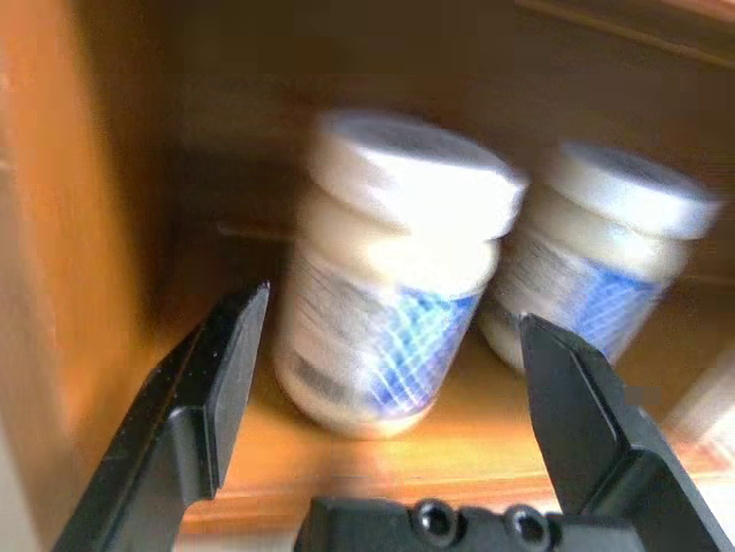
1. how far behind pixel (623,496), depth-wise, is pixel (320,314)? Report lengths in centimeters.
Approximately 6.0 cm.
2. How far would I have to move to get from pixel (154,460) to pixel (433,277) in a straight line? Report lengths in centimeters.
Approximately 8.0 cm.
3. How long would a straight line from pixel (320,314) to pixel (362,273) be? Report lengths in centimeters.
Approximately 2.1 cm.
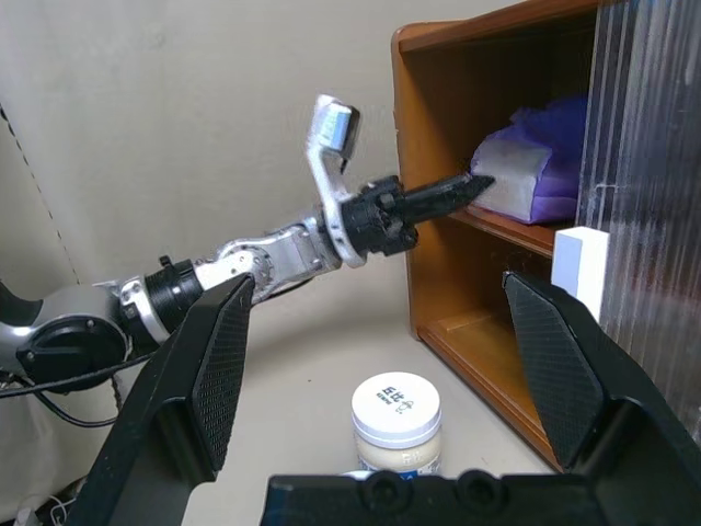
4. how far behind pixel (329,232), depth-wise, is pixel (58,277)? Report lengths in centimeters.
Approximately 55.1 cm.
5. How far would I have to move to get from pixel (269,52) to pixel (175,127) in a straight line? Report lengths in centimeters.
Approximately 24.7 cm.
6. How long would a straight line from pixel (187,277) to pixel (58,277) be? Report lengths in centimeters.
Approximately 73.5 cm.
